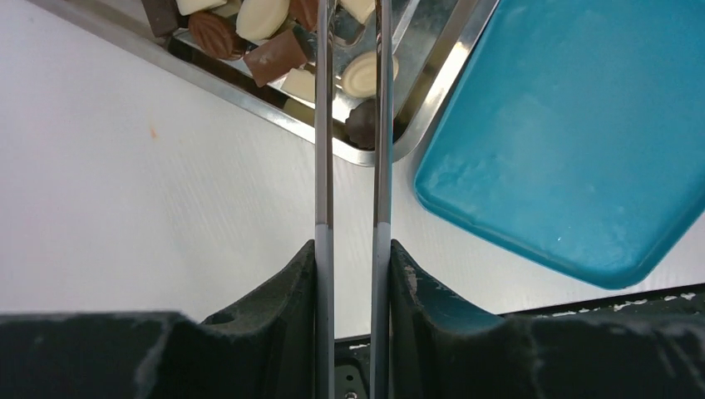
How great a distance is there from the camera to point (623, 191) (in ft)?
0.807

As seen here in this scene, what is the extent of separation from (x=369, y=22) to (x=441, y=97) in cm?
6.5

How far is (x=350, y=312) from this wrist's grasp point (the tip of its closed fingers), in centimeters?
16.8

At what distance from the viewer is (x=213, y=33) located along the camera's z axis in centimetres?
21.8

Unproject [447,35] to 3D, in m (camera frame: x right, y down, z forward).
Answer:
(0.055, -0.103, 0.221)

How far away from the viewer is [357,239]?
277mm

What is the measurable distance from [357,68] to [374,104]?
0.024m

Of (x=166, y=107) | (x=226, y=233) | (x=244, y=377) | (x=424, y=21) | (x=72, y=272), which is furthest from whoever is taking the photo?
(x=72, y=272)

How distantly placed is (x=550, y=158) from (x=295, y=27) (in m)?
0.188

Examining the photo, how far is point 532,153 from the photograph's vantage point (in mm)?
242

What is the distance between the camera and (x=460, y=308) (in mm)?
79

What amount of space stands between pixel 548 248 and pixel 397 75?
0.167m

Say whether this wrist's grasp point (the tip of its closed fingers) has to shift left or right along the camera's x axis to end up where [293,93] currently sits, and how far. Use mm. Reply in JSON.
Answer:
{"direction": "left", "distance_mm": 38}

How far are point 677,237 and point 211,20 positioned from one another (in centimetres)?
34.0

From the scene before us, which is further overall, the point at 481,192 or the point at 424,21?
the point at 481,192

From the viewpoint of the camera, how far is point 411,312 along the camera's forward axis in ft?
0.249

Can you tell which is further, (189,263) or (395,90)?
(189,263)

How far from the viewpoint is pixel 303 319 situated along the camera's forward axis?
0.086 meters

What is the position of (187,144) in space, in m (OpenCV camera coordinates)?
(-0.124, -0.041, 0.261)

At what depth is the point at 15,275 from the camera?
314 mm

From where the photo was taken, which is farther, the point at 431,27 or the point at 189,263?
the point at 189,263

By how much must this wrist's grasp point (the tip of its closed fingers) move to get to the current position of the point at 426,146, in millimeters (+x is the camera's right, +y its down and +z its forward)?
(49, -56, 98)

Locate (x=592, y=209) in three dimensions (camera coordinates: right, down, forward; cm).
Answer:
(16.6, 0.6, 25.2)

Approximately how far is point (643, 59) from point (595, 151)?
0.195 ft

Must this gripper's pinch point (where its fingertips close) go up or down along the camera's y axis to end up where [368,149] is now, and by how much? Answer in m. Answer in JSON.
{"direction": "up", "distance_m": 0.053}

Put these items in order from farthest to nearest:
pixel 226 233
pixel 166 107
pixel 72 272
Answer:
1. pixel 72 272
2. pixel 226 233
3. pixel 166 107

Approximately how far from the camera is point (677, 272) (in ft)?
0.871
